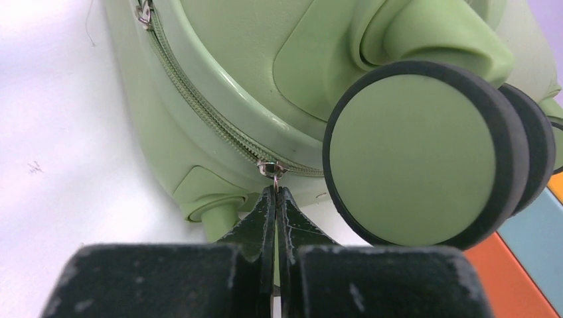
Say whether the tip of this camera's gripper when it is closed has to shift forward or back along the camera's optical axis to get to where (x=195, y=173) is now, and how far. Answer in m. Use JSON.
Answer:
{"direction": "forward", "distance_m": 0.020}

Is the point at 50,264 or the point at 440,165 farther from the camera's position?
the point at 50,264

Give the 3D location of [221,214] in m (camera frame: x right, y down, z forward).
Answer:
(-0.037, 0.035, 0.183)

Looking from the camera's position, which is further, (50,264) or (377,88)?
(50,264)

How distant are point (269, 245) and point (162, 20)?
113 mm

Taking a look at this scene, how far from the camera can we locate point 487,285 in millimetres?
375

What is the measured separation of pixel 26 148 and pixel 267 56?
7.06 inches

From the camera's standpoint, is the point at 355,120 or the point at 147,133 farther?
the point at 147,133

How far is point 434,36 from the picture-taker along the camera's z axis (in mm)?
79

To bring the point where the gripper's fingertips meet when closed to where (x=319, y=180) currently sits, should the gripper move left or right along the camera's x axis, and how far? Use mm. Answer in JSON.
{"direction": "right", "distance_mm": 21}

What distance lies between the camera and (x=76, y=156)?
7.81 inches

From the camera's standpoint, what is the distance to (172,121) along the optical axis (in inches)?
6.41

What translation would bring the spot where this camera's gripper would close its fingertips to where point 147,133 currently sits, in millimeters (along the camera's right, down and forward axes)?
(-83, -34, 34)

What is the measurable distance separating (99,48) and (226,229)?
0.210m

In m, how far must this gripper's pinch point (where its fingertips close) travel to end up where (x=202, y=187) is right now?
0.051

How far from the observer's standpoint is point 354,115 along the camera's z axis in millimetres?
84

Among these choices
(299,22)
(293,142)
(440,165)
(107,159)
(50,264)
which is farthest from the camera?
(107,159)

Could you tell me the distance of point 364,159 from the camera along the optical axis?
0.083 meters

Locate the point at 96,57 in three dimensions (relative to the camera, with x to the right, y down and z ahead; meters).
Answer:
(-0.162, -0.091, 0.252)

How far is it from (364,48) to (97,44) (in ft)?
0.872

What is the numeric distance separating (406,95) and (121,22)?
20.8 centimetres

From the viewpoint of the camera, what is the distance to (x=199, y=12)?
0.369ft

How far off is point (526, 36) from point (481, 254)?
276mm

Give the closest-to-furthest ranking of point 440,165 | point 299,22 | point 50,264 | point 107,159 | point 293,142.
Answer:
1. point 440,165
2. point 299,22
3. point 293,142
4. point 50,264
5. point 107,159

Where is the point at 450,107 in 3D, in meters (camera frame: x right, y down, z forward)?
(0.039, -0.012, 0.065)

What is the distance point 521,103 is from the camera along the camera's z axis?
0.269 feet

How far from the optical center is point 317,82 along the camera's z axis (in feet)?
0.342
